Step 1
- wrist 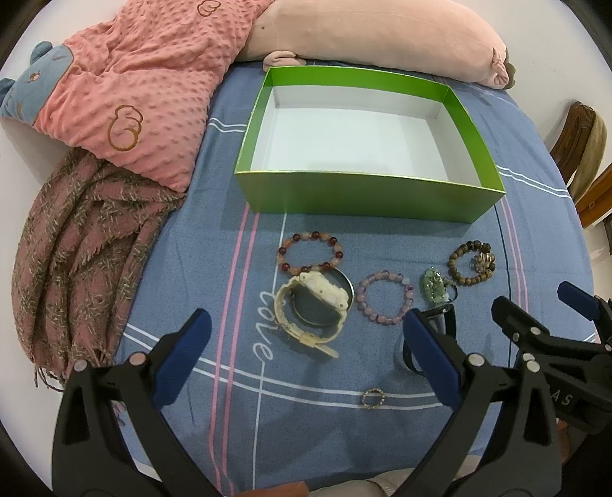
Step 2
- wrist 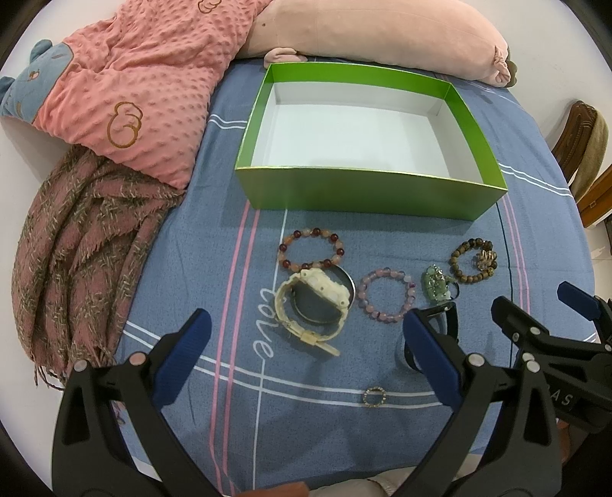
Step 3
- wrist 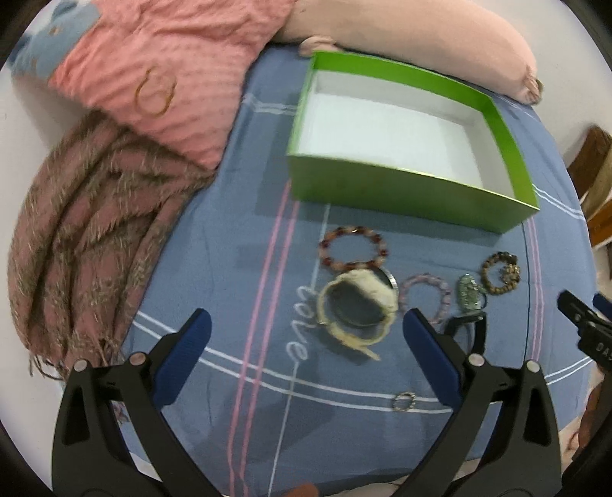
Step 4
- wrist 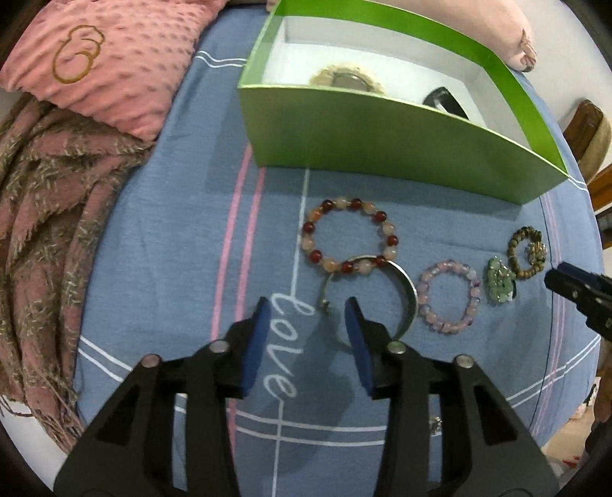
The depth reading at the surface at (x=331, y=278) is 6 in.
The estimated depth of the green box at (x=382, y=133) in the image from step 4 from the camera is 5 in.
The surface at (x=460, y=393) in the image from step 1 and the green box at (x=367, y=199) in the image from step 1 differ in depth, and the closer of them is the surface at (x=460, y=393) in the image from step 1.
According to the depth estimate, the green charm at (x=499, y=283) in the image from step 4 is 5 in from the camera.
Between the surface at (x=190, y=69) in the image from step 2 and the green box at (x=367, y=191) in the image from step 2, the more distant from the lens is the surface at (x=190, y=69) in the image from step 2.
